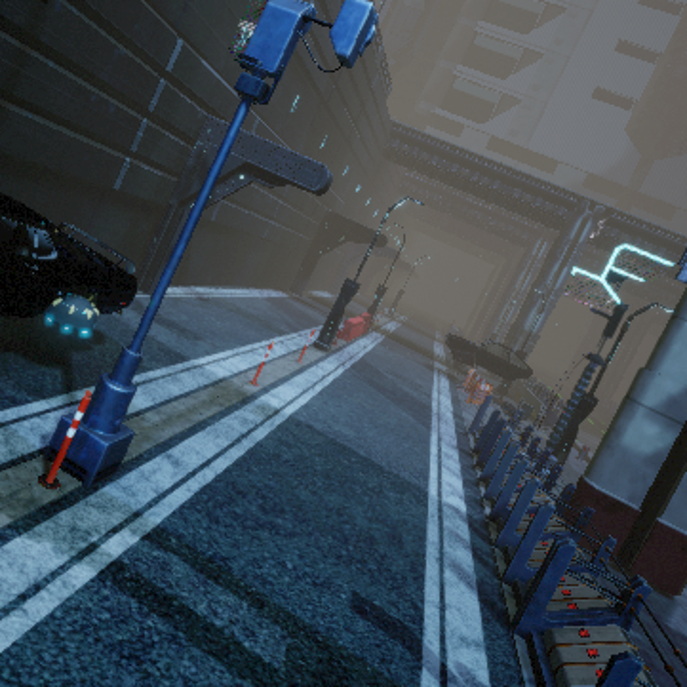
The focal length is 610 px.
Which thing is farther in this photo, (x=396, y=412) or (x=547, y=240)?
(x=547, y=240)

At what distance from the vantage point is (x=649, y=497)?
1250 cm

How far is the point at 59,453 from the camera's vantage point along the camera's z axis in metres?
5.68

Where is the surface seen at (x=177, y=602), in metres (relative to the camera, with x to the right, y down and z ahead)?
(-1.42, 2.13, 5.26)

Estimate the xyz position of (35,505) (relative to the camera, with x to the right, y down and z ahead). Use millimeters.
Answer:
(-2773, 1429, 5345)

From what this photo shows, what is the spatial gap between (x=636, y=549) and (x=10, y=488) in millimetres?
11170

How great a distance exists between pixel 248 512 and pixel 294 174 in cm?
949

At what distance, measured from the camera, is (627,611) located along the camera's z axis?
7728 millimetres

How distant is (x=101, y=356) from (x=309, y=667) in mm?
6085

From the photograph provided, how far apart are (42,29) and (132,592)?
8227mm

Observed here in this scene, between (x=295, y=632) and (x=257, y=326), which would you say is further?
(x=257, y=326)

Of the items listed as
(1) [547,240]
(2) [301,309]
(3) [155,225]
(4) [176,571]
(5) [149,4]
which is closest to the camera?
(4) [176,571]

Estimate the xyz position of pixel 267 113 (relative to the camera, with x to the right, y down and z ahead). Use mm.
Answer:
(-2524, -7551, 18954)

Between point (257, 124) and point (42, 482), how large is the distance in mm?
14905

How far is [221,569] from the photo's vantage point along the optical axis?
602 centimetres

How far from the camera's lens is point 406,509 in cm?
1016

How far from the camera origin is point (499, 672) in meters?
7.00

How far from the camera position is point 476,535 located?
10.7 meters

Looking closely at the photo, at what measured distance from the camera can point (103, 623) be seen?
4604 mm

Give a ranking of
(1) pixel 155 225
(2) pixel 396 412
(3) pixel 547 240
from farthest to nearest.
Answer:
(3) pixel 547 240 > (2) pixel 396 412 > (1) pixel 155 225

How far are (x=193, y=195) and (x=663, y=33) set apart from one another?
3064 inches

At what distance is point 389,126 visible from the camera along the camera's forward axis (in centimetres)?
3756

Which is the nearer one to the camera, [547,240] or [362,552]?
[362,552]
